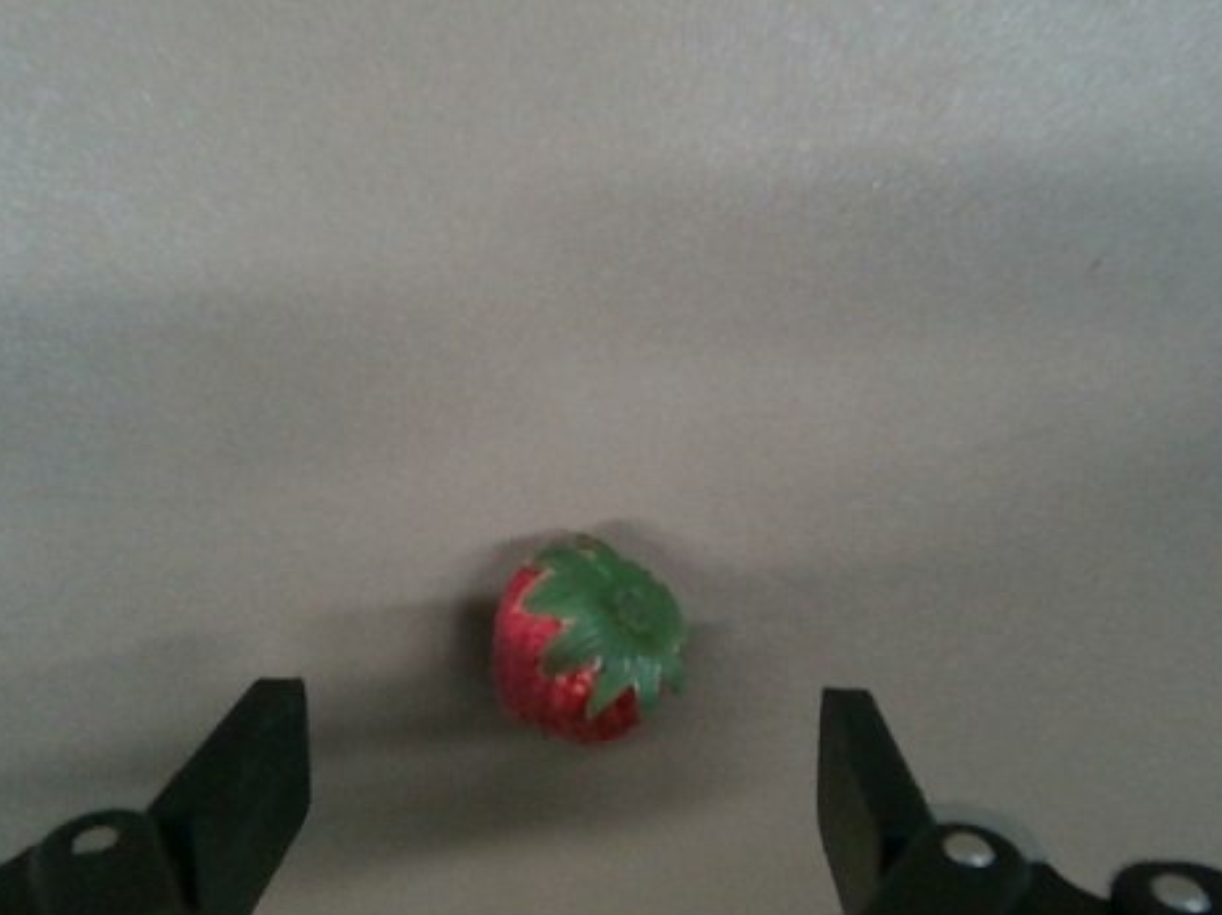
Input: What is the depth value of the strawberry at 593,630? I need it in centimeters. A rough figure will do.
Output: 16cm.
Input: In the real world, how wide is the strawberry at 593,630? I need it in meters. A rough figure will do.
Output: 0.03m.
